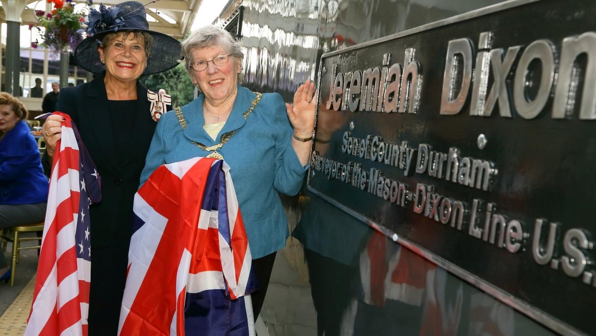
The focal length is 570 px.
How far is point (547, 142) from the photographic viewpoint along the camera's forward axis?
100 cm

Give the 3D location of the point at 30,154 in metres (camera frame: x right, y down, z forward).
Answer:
(-2.43, -0.12, 5.22)

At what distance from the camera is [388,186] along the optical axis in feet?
5.43

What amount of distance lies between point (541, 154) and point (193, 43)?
180 cm

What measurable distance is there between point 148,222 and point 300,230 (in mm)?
784

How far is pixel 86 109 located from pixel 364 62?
1600 mm

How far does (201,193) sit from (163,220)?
0.32m

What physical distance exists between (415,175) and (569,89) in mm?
590

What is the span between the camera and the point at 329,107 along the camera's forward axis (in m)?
2.32

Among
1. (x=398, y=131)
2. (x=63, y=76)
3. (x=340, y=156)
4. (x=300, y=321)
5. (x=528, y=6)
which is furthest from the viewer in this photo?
(x=63, y=76)

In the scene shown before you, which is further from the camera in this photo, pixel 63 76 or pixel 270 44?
pixel 63 76

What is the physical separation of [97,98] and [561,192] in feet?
8.07

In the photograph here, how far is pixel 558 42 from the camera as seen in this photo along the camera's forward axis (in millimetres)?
974

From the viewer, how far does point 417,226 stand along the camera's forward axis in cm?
146

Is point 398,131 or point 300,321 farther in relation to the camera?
point 300,321

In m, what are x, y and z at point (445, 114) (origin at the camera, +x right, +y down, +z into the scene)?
(0.34, -0.12, 1.34)

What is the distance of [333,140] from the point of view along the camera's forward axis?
226cm

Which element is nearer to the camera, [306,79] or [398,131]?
[398,131]

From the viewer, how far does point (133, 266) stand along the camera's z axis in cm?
252

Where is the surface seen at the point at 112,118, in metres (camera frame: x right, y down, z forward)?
(-0.94, -0.25, 2.92)

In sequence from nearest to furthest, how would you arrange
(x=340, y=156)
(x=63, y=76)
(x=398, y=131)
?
(x=398, y=131)
(x=340, y=156)
(x=63, y=76)

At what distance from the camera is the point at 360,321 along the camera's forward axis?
6.53 feet

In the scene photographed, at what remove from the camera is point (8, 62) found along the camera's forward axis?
16.6 m
